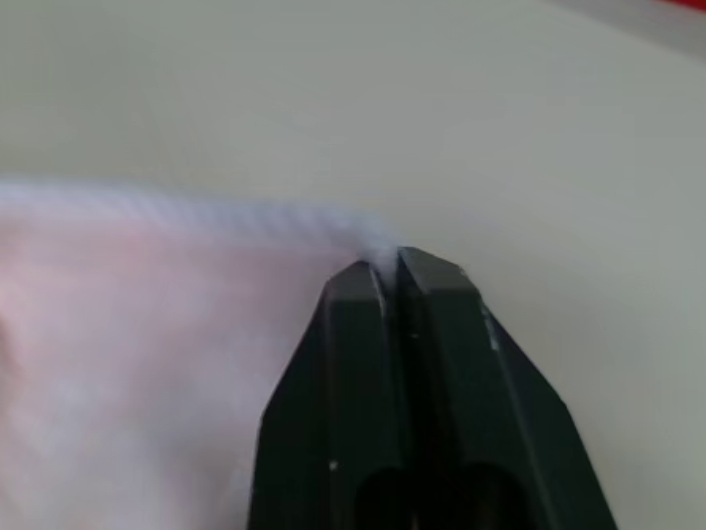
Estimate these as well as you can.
[request] Work out how far the spot at pixel (374, 265) is from the camera's viewpoint. Use inches. Tell me briefly.
[reply] About 3.6 inches.
[request] Work out how far the spot at pixel (447, 279) is from the camera's viewpoint. Use inches. Tell me briefly.
[reply] About 3.1 inches.
[request] Work out how far the spot at pixel (352, 241) is from the camera's viewpoint. Use inches. Tell me briefly.
[reply] About 3.7 inches.
[request] Work out how far the spot at pixel (296, 234) is from the camera's viewpoint. Use inches. Tell me briefly.
[reply] About 3.8 inches.
[request] Work out how far the spot at pixel (328, 320) is from the camera's viewpoint. Use inches. Tell me briefly.
[reply] About 2.9 inches.
